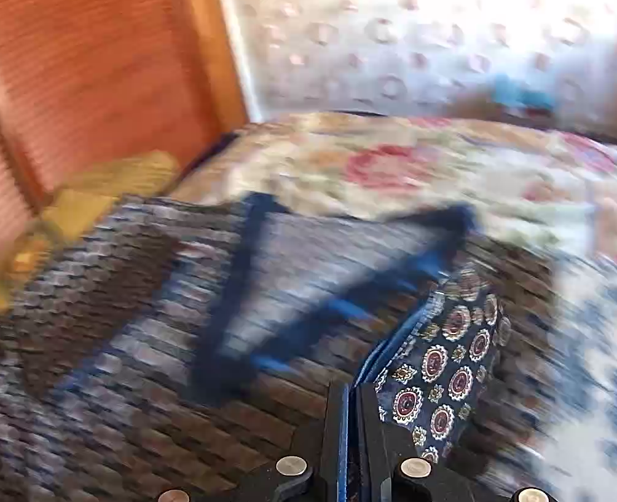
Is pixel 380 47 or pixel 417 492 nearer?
pixel 417 492

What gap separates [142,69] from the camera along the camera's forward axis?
0.999 metres

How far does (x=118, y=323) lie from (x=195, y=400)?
0.128 meters

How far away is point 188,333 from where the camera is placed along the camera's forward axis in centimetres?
27.6

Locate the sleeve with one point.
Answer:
(444, 359)

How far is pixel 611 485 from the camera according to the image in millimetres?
123

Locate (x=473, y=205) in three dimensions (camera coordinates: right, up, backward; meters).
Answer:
(0.372, 0.110, -0.799)

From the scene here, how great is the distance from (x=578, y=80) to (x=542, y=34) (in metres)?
0.283

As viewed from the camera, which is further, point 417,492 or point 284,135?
point 284,135

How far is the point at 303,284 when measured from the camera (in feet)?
0.969

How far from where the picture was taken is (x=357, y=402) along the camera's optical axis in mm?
101

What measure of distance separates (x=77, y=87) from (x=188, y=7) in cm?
51.2

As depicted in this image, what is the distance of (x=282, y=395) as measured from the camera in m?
0.219

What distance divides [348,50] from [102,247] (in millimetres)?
1832

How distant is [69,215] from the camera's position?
38.8 cm

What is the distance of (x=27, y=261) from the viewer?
0.332 m

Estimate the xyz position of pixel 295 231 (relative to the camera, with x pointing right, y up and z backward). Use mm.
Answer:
(-13, 19, -361)

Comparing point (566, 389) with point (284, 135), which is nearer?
point (566, 389)
